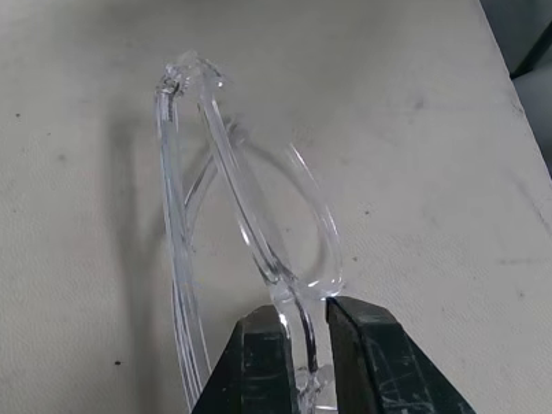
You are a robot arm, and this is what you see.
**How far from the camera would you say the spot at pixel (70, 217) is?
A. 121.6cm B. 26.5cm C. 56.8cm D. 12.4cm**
D

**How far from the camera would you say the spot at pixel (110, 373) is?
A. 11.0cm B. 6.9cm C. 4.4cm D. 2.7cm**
A

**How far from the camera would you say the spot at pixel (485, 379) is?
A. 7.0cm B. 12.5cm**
B

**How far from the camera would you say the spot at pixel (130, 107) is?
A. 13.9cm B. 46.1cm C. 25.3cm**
A

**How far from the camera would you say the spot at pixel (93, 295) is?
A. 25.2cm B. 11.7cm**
B

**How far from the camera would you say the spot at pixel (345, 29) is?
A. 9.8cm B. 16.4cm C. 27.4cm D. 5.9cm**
B

